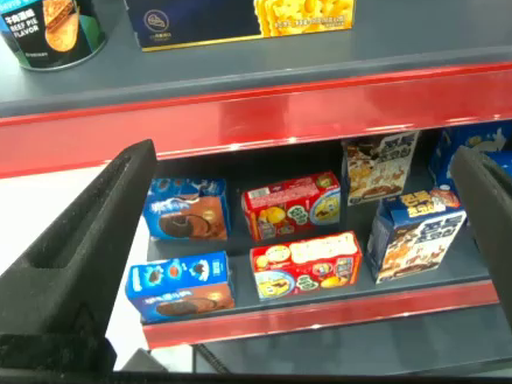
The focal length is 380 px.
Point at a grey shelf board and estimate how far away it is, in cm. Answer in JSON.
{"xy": [455, 14], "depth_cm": 32.9}
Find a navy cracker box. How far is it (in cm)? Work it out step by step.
Location: (196, 4)
Opposite edges: (126, 7), (353, 7)
Size in the image = 353 - 126 = 227 px
Actual size: about 17.4 cm
Distance = focal length * actual size / size in the image = 380 * 17.4 / 227 = 29.1 cm
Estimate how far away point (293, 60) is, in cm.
29.1
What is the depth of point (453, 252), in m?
0.615
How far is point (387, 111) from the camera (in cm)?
28.1
